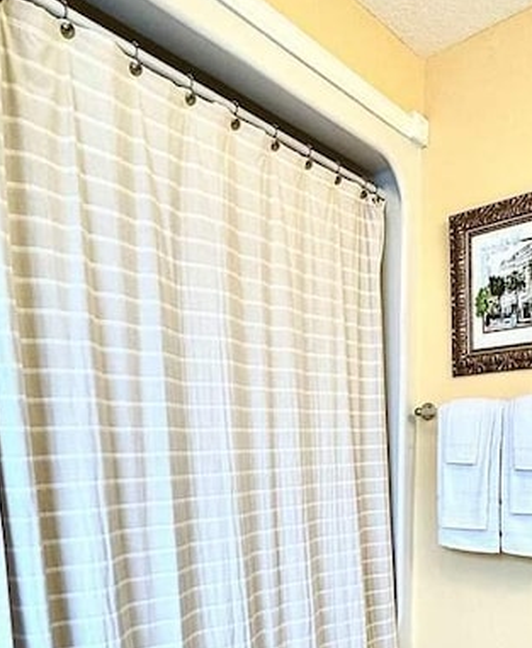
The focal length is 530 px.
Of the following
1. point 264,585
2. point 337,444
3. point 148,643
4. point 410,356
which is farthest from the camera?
point 410,356

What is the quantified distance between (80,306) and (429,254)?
1204 millimetres

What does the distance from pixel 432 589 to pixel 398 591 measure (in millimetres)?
125

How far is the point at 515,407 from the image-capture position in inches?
57.1

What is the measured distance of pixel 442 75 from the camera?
1.93 m

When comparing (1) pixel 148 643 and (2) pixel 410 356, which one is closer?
(1) pixel 148 643

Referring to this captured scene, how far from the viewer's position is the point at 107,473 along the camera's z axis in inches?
42.6

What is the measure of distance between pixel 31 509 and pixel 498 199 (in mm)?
1540

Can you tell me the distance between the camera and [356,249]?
1.74m

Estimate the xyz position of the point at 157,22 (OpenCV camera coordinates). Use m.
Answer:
(-0.21, -0.62, 1.39)

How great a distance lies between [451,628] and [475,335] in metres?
1.00

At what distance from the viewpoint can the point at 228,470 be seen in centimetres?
125

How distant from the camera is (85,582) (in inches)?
38.7

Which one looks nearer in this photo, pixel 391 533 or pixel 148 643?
pixel 148 643

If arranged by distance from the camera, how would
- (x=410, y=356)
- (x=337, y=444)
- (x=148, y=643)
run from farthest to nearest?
(x=410, y=356)
(x=337, y=444)
(x=148, y=643)

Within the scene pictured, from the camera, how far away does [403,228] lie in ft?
6.06

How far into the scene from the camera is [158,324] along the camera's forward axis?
3.96 feet

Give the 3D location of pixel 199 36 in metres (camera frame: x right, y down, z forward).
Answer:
(-0.13, -0.61, 1.41)

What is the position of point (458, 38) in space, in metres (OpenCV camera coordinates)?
(0.64, -0.88, 1.88)

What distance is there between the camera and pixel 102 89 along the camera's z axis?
125 centimetres

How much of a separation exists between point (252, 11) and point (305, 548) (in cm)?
134

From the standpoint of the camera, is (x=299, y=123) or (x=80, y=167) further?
(x=299, y=123)

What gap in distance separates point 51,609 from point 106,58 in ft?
3.54
